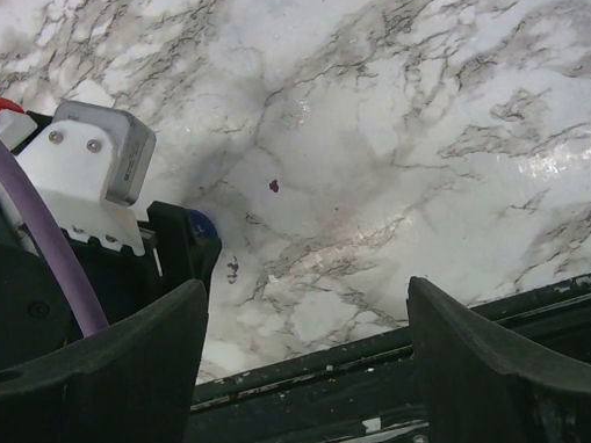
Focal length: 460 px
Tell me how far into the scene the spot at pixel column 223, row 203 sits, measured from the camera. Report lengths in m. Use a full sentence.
The z-distance from the camera to the spot at pixel column 223, row 203 is 0.362 m.
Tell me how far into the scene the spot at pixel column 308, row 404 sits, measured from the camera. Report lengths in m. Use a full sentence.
The z-distance from the camera to the spot at pixel column 308, row 404 is 0.399 m.
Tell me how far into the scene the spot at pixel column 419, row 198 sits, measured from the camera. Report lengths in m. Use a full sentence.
The z-distance from the camera to the spot at pixel column 419, row 198 is 0.314 m.
